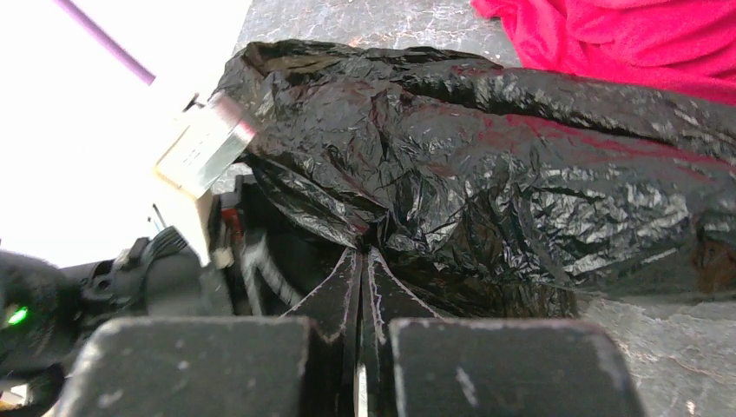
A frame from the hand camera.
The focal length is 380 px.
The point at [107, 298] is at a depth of 7 in.
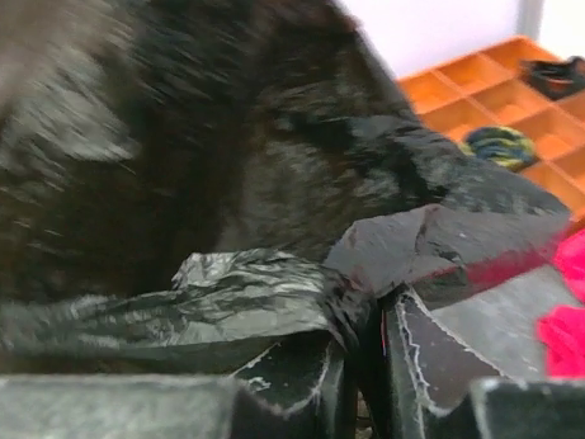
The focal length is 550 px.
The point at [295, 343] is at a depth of 4 in.
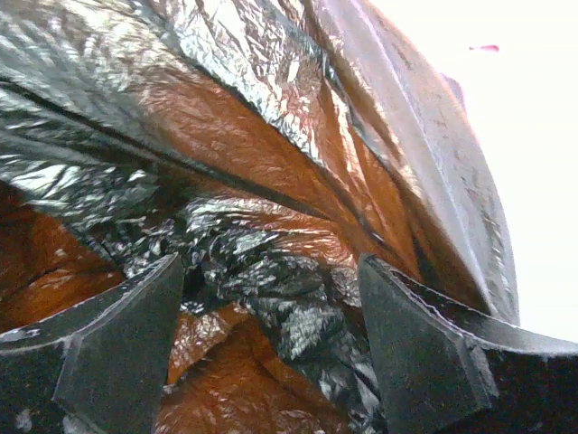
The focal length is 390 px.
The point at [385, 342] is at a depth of 4 in.
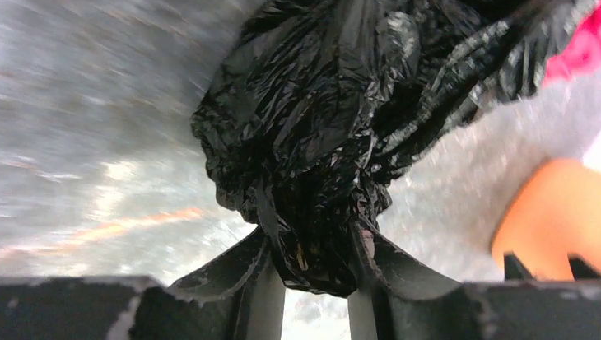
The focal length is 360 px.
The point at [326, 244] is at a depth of 5 in.
